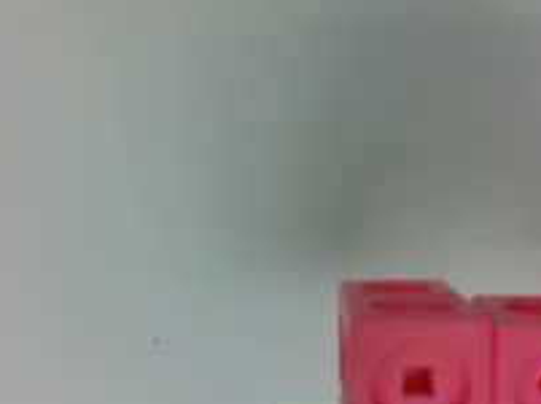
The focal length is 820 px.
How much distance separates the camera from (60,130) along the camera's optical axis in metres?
0.20

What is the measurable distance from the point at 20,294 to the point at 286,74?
81mm

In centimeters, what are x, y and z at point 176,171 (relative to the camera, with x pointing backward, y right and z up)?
(-19.6, -2.2, 0.7)

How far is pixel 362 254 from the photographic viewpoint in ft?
0.64

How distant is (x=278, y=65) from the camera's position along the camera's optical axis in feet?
0.64

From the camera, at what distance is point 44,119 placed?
197mm

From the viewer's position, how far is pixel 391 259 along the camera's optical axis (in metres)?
0.19

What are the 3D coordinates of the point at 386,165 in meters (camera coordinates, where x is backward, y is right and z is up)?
(-0.193, 0.027, 0.009)

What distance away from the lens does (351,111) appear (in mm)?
194

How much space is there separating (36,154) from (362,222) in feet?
0.25

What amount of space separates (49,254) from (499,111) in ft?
0.36

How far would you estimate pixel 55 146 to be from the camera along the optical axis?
197mm

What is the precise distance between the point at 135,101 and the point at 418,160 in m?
0.07

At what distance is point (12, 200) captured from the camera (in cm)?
19.8

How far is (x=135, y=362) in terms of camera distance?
0.645 feet

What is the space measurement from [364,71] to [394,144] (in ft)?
0.06

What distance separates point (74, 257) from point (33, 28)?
0.05 metres

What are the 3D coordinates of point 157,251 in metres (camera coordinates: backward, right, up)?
(-0.196, -0.027, -0.012)
